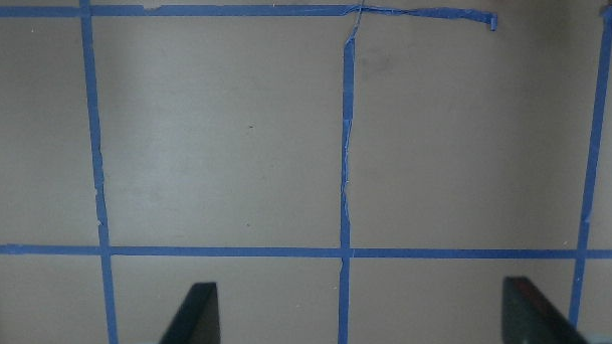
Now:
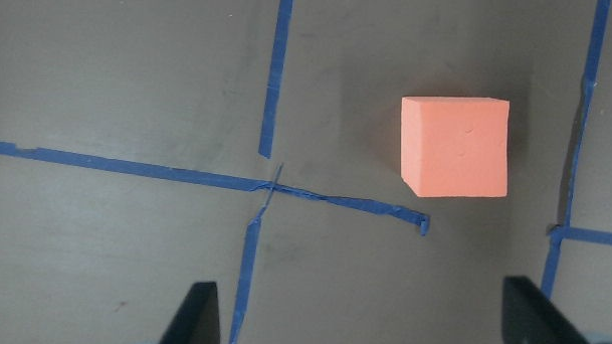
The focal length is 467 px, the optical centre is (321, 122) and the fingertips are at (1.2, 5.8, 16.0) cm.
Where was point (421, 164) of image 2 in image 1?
out of view
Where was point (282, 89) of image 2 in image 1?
out of view
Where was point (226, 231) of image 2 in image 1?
[327, 53]
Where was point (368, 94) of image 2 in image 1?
out of view
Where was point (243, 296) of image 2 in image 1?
[348, 106]
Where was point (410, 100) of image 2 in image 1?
out of view
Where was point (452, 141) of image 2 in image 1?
out of view
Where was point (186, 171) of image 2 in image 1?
[286, 6]
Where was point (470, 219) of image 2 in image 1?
[533, 11]
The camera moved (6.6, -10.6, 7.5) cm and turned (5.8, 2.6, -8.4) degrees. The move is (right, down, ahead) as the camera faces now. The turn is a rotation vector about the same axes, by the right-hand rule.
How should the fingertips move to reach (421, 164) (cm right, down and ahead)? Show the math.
In image 1: out of view, so can't triangulate
Depth by eye ≈ 30.0 cm
Right of the camera = (x − centre x) × depth ÷ focal length = (421 − 321) × 30.0 ÷ 467 = 6.4 cm
Down from the camera = (y − centre y) × depth ÷ focal length = (164 − 122) × 30.0 ÷ 467 = 2.7 cm
Offset = (right, down, depth) − fingertips = (6.4, 2.7, 30.0) − (1.2, 5.8, 16.0) = (5.2, -3.1, 14.0) cm
Between the fingers? no
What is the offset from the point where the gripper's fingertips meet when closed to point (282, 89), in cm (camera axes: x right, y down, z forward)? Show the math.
In image 1: out of view, so can't triangulate
Depth by eye ≈ 35.4 cm
Right of the camera = (x − centre x) × depth ÷ focal length = (282 − 321) × 35.4 ÷ 467 = -3.0 cm
Down from the camera = (y − centre y) × depth ÷ focal length = (89 − 122) × 35.4 ÷ 467 = -2.5 cm
Offset = (right, down, depth) − fingertips = (-3.0, -2.5, 35.4) − (1.2, 5.8, 16.0) = (-4.2, -8.3, 19.4) cm
Between the fingers? no
